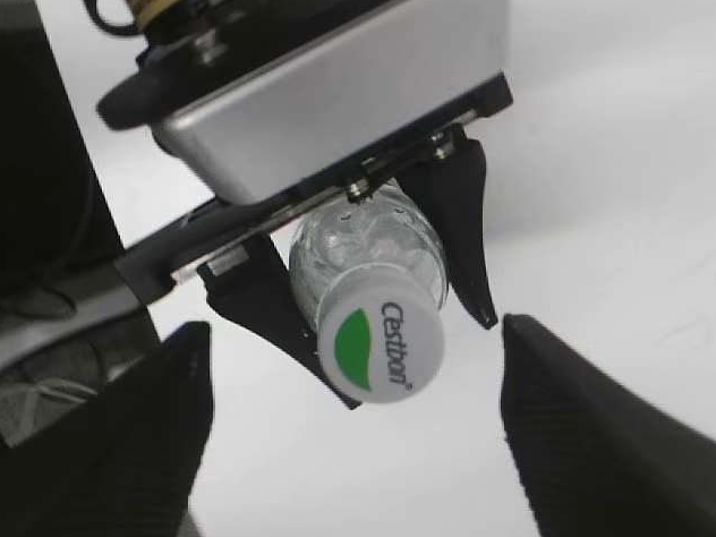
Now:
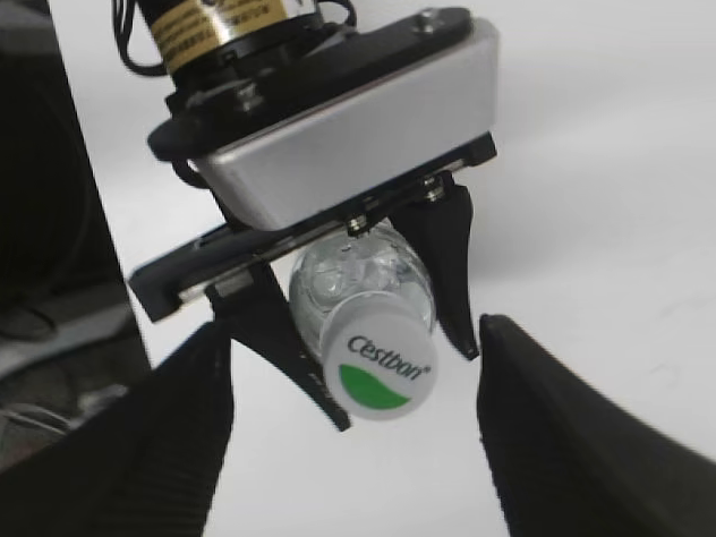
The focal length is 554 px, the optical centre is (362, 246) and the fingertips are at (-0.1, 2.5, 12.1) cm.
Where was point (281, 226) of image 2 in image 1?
[258, 198]
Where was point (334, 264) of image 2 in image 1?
[334, 234]
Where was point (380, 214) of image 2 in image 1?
[382, 177]
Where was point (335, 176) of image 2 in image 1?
[320, 138]
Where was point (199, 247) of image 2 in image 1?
[188, 223]
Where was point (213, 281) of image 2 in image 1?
[206, 258]
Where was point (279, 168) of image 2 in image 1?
[249, 130]
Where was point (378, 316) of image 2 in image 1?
[379, 291]
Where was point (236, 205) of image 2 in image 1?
[205, 176]
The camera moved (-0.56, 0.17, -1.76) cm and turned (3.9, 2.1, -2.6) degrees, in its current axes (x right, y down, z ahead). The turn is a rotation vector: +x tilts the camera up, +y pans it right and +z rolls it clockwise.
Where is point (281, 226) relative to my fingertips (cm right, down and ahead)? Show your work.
Same point in image 1: (258, 198)
Lens distortion: small
With the camera's turn undone = (258, 198) rotated by (-3.9, -2.1, 2.6) degrees = (239, 230)
Parallax in x = 239 - 281 = -42 px
Pixels from centre = 239 - 362 = -123 px
Depth = (focal length * move right - pixels from centre * move ahead) / parallax = (554 * (-0.56) - (-123) * (-1.76)) / (-42) = (-310.24 - 216.48) / (-42) = -526.72 / (-42) = 12.5 cm
Right of the camera = (x - centre x) * depth / focal length = (281 - 362) * 12.5 / 554 = -1.8 cm
Down from the camera = (y - centre y) * depth / focal length = (226 - 246) * 12.5 / 554 = -0.5 cm
From the fingertips = (right, down, depth) - fingertips = (-1.8, -0.5, 12.5) - (-0.1, 2.5, 12.1) = (-1.7, -3.0, 0.4) cm
Between the fingers? no
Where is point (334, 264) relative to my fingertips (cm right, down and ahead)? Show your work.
Same point in image 1: (334, 234)
Lens distortion: small
With the camera's turn undone = (334, 234) rotated by (-3.9, -2.1, 2.6) degrees = (313, 270)
Parallax in x = 313 - 334 = -21 px
Pixels from centre = 313 - 362 = -49 px
Depth = (focal length * move right - pixels from centre * move ahead) / parallax = (554 * (-0.56) - (-49) * (-1.76)) / (-21) = (-310.24 - 86.24) / (-21) = -396.48 / (-21) = 18.9 cm
Right of the camera = (x - centre x) * depth / focal length = (334 - 362) * 18.9 / 554 = -1.0 cm
Down from the camera = (y - centre y) * depth / focal length = (264 - 246) * 18.9 / 554 = 0.6 cm
From the fingertips = (right, down, depth) - fingertips = (-1.0, 0.6, 18.9) - (-0.1, 2.5, 12.1) = (-0.9, -1.9, 6.8) cm
Between the fingers? no
